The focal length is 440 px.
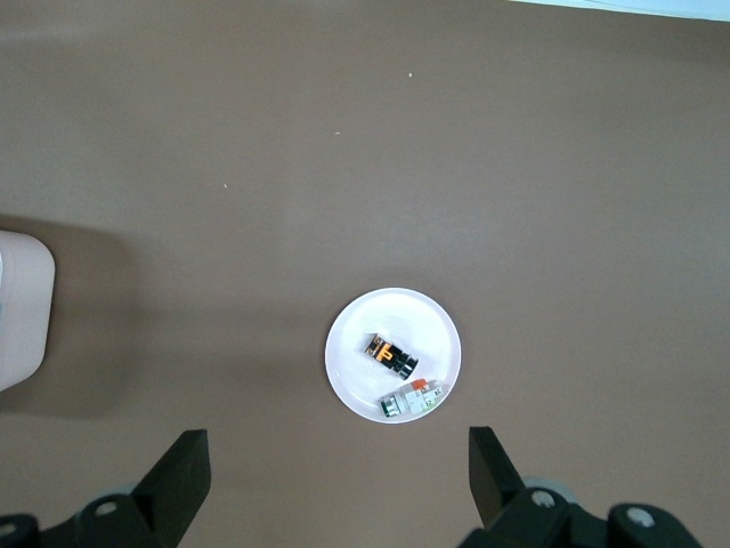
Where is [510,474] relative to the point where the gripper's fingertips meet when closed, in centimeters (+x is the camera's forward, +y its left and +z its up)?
(-4.7, -4.9, 0.7)

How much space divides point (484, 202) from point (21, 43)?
64.9 centimetres

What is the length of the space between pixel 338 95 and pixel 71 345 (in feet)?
1.621

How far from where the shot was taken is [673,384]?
2.084 ft

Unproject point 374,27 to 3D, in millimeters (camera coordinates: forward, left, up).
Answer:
(598, -10, 338)

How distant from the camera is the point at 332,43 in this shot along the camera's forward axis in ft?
1.952

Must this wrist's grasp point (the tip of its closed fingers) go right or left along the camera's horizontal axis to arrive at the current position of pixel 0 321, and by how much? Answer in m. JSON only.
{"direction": "left", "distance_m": 0.373}

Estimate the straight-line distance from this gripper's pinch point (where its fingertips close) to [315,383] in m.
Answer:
0.459

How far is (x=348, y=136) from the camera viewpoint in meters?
0.600

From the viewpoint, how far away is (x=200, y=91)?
58.8 cm

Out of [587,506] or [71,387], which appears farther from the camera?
[587,506]

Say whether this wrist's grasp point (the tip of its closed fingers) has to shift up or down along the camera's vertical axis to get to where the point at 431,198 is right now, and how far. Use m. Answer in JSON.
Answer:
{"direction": "up", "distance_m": 0.167}

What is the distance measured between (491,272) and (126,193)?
50.8cm

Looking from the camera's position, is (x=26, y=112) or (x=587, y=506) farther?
(x=587, y=506)

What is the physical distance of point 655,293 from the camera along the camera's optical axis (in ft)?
2.065

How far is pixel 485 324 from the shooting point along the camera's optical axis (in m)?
0.618

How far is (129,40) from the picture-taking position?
1.907 ft

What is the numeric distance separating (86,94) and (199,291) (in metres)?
0.301

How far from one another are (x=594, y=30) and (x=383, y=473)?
2.262 ft

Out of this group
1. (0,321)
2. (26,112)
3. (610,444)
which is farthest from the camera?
(610,444)

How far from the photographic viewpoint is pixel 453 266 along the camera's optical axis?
2.013 ft

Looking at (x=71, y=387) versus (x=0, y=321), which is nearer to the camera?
(x=0, y=321)

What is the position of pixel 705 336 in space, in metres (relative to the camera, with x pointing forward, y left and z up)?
(0.635, -0.491, -0.088)

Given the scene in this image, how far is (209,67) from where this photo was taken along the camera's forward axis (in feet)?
1.928

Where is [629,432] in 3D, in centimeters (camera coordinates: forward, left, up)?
(63.4, -37.9, -22.7)

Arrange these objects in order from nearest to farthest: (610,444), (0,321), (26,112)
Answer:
(0,321) < (26,112) < (610,444)

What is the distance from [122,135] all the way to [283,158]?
0.216m
